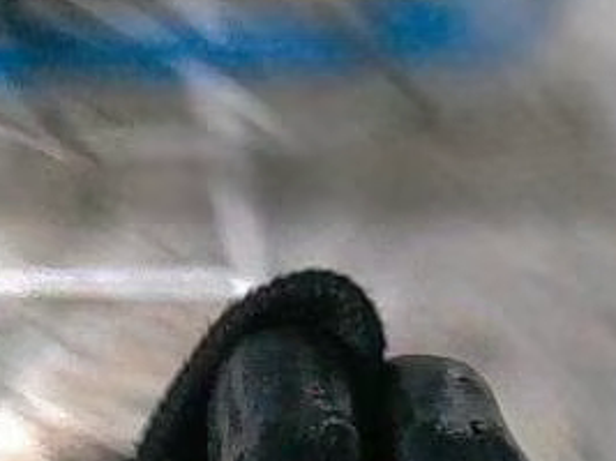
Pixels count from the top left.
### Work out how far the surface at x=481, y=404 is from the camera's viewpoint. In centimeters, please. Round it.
8 centimeters

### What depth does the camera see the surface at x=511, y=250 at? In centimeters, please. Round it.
96 centimeters

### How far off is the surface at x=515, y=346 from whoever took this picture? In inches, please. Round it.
35 inches

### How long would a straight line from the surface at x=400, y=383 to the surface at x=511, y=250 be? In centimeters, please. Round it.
90 centimeters

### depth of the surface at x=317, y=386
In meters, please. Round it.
0.08 meters

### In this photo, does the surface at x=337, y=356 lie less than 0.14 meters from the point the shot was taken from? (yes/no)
yes

